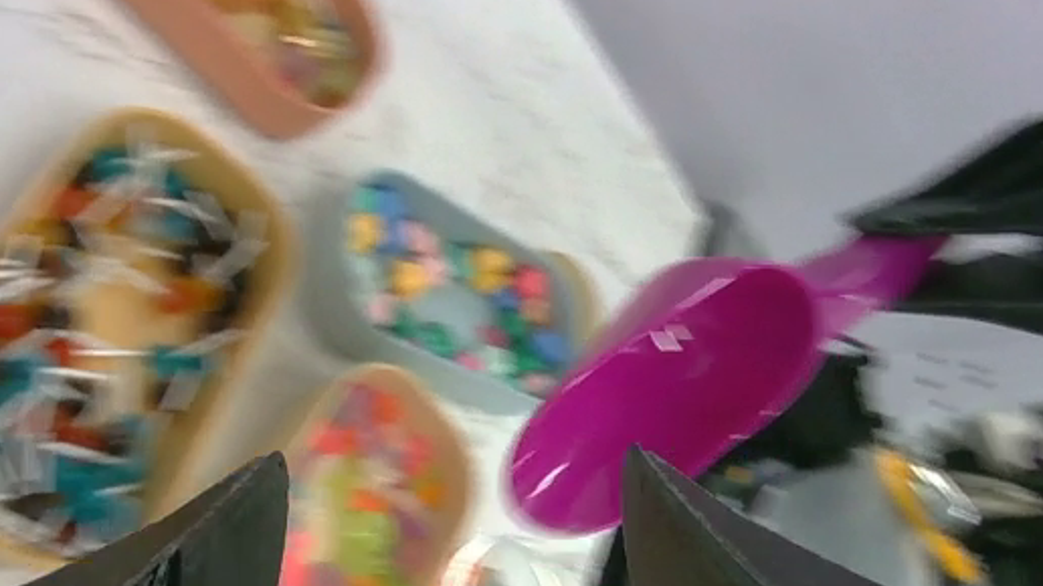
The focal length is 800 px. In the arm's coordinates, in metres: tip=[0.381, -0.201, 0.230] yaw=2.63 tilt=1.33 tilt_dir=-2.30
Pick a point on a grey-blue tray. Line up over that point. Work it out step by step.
Grey-blue tray: at (322, 310)
Where the gripper would land: (81, 576)
Error right in the picture ≈ 0.093 m
Error up in the picture ≈ 0.141 m
Picture right, in the arm's axes = (cos(yaw), sin(yaw)) = (cos(2.63), sin(2.63)) = (-0.872, 0.490)
Picture up, in the arm's axes = (-sin(yaw), cos(yaw)) = (-0.490, -0.872)
Move = error right × picture right + error up × picture up = 0.093 × (-0.872, 0.490) + 0.141 × (-0.490, -0.872) = (-0.150, -0.077) m
Goal = tip + move = (0.381, -0.201) + (-0.150, -0.077) = (0.231, -0.278) m
Distance to move = √((-0.150)² + (-0.077)²) = 0.169 m
Lined up before moving (within 0.02 m)? 0.169 ≥ 0.02, so no
